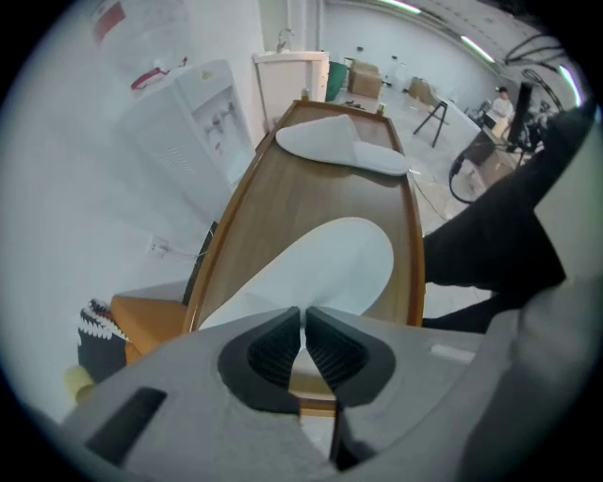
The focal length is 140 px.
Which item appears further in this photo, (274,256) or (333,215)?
(333,215)

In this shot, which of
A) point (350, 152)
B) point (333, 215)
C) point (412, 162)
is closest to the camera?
point (333, 215)

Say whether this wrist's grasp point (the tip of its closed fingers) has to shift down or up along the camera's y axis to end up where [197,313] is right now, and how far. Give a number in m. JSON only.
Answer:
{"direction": "down", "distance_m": 0.042}

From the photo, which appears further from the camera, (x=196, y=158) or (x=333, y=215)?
(x=196, y=158)

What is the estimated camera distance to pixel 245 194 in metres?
0.212

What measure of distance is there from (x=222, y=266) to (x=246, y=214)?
0.083m

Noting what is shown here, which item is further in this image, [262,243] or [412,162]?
[412,162]

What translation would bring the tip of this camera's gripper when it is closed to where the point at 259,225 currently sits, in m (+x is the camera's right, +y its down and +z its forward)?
(-0.069, -0.071, 0.088)

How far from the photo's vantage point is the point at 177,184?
0.484 metres

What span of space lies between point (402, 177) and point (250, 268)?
12.59 inches

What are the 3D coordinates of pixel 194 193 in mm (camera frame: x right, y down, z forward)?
(-496, -206, 550)

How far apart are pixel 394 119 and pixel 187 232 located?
246.4 cm

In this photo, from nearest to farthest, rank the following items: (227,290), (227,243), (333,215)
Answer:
(227,290) < (227,243) < (333,215)

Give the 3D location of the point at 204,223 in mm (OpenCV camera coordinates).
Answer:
(-596, -89, 774)

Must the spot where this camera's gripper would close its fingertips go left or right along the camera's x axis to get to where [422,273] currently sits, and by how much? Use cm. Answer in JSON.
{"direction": "right", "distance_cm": 16.3}

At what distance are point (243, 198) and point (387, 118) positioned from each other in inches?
18.43

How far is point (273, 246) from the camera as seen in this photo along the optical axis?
18.9 centimetres

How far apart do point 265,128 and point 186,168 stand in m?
1.122

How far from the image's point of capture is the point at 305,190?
224 mm

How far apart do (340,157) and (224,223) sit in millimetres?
227

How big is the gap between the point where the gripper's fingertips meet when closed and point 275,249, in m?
0.097

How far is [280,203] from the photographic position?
21.2cm

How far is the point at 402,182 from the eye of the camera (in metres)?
0.237

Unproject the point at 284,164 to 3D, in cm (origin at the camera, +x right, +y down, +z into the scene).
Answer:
(-3.3, -13.5, 24.1)

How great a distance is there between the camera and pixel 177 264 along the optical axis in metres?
0.611

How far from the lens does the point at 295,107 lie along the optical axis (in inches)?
12.67

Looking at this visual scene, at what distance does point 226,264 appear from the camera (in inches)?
6.89
